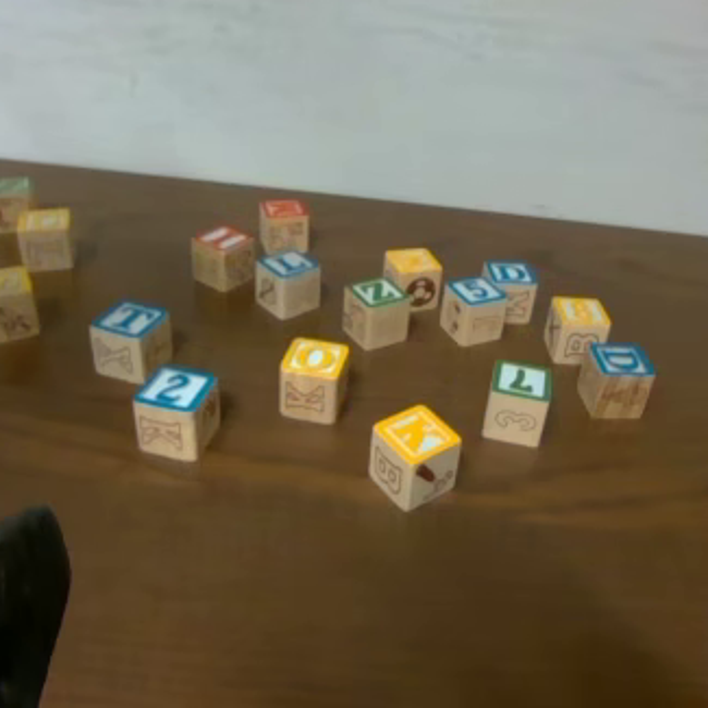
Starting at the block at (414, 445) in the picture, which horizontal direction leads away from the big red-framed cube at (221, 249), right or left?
Right.
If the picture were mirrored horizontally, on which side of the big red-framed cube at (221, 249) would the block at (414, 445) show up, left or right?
Left.
